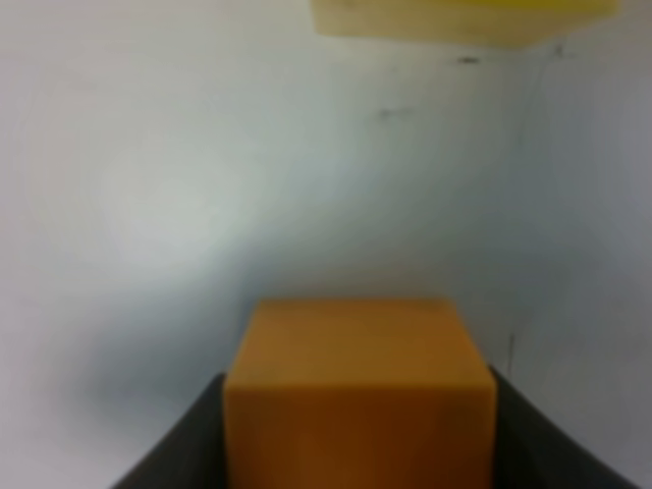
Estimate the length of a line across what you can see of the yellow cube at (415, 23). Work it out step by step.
Actual span ≈ 5.3 cm
Opposite edges: (314, 23), (585, 23)
Span in pixels = 585 − 314 = 271 px
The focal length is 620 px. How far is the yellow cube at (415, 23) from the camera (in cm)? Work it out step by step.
Distance from the camera = focal length × actual span / span in pixels = 620 × 5.3 / 271 = 12.1 cm
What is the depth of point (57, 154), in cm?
12.5
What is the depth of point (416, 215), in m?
0.132
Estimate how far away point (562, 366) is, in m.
0.139
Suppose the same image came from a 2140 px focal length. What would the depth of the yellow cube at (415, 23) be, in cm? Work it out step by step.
Distance from the camera = focal length × actual span / span in pixels = 2140 × 5.3 / 271 = 41.9 cm
